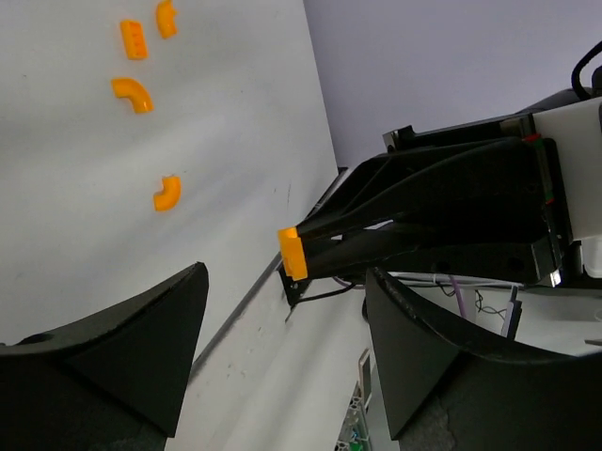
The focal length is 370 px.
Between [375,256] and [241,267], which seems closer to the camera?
[375,256]

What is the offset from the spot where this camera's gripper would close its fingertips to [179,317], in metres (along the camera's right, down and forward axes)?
(-0.032, 0.011, -0.033)

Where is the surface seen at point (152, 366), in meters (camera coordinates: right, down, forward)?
(-0.039, 0.037, 0.097)

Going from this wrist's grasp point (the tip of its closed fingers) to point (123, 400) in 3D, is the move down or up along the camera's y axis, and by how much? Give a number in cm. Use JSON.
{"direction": "down", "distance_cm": 2.1}

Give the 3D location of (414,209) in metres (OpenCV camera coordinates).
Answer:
(0.054, -0.008, 0.172)

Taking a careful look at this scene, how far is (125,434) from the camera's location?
8.3 centimetres

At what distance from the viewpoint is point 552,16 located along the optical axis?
0.574m

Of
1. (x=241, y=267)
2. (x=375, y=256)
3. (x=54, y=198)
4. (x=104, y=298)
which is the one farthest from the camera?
(x=241, y=267)

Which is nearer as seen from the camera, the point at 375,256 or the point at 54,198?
the point at 375,256

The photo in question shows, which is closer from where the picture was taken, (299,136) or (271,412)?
(271,412)

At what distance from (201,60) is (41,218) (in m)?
0.259

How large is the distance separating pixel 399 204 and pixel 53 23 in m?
0.301

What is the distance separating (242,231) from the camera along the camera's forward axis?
0.507 metres

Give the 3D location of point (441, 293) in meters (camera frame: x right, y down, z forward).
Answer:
(0.349, 0.162, 0.902)

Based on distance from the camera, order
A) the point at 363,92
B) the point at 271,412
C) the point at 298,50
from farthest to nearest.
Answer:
1. the point at 363,92
2. the point at 298,50
3. the point at 271,412

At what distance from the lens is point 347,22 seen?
694mm

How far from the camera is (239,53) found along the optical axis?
498 millimetres

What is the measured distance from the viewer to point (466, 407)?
6.0 cm

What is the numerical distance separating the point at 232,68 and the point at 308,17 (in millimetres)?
324

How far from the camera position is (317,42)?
736 mm

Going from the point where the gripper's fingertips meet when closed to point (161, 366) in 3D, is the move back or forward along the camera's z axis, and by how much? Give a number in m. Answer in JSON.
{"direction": "back", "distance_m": 0.047}

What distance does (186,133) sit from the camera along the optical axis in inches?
16.23

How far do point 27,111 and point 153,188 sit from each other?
12.5cm

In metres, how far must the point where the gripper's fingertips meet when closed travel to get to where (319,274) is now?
0.052

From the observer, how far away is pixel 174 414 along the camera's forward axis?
114mm

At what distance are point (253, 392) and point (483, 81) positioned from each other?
25.85 inches

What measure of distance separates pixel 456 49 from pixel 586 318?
2.481ft
